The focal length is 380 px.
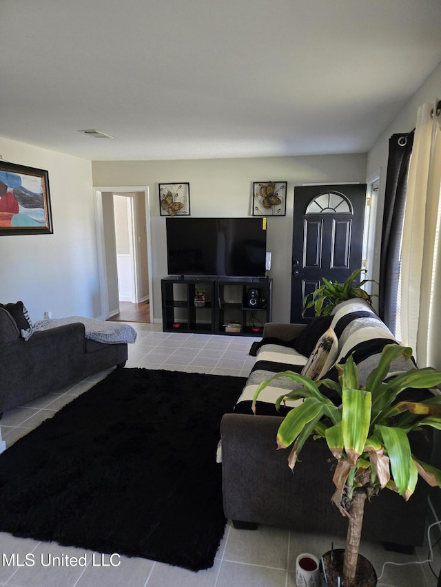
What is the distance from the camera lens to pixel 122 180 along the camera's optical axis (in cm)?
574

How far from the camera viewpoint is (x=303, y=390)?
1.44m

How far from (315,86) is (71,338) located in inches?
111

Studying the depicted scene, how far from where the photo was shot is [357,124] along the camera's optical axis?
3566 mm

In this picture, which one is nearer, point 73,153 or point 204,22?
point 204,22

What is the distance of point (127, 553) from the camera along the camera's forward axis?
5.79 ft

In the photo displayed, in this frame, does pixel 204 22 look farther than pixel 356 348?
No

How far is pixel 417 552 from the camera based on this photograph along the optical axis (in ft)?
5.78

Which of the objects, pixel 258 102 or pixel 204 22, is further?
pixel 258 102

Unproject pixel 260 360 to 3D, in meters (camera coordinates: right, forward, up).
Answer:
(0.31, 2.98, -0.53)

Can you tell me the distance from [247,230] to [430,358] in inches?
139

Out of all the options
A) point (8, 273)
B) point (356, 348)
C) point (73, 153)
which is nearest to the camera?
point (356, 348)

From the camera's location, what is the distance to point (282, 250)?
5422 millimetres

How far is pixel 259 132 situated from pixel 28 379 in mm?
3149

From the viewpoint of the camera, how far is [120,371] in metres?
3.94

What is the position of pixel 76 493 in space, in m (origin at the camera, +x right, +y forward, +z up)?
(-0.82, 2.15, -1.14)

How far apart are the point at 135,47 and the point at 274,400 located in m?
2.11

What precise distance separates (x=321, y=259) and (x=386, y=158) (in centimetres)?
154

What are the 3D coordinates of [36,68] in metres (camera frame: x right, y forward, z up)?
(-1.11, 2.29, 1.36)

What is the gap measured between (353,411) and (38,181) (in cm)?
469

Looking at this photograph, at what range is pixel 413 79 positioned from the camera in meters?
2.43

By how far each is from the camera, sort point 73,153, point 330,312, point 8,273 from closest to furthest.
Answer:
1. point 330,312
2. point 8,273
3. point 73,153

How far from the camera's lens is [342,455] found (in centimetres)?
125
